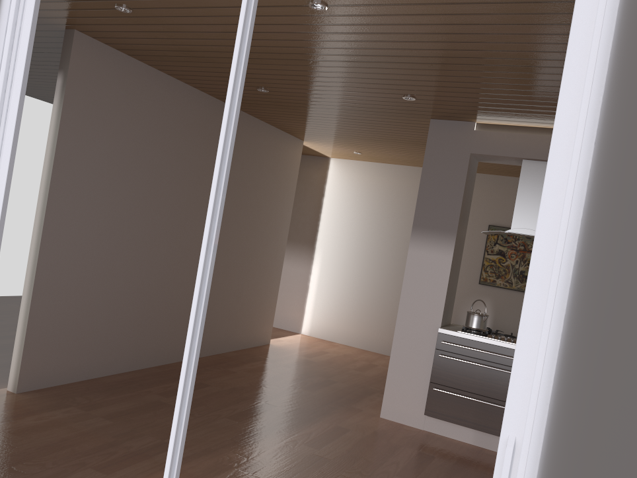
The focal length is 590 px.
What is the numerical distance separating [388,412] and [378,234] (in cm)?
364

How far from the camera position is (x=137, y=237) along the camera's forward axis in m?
5.19

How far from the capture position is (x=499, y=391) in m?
4.74

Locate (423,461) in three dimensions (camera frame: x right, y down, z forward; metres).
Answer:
(0.77, 1.64, 4.29)

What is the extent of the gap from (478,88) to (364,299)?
191 inches

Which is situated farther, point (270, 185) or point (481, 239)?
point (481, 239)

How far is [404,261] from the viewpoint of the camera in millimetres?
8264

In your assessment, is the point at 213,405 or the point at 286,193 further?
the point at 286,193

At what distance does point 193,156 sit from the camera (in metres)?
5.73

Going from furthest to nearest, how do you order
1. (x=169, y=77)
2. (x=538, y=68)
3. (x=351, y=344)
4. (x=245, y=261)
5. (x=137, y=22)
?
(x=351, y=344) → (x=245, y=261) → (x=169, y=77) → (x=137, y=22) → (x=538, y=68)

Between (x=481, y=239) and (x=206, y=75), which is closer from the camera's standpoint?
(x=206, y=75)

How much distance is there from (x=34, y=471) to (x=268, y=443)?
5.08ft

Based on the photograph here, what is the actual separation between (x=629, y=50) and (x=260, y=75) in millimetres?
3560

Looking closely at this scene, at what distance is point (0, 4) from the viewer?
2481 mm

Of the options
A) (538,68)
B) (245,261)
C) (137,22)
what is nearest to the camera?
(538,68)

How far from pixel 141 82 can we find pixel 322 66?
5.62 ft

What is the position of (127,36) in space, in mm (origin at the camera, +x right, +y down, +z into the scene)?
(-1370, -1458, 4235)

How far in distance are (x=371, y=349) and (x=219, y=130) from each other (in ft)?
13.1

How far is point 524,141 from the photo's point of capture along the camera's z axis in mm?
4867

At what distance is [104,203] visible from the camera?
4792mm

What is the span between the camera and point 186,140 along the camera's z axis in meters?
5.59

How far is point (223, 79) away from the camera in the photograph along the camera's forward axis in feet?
16.6

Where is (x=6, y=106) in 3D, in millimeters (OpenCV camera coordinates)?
(-1303, -552, 2460)
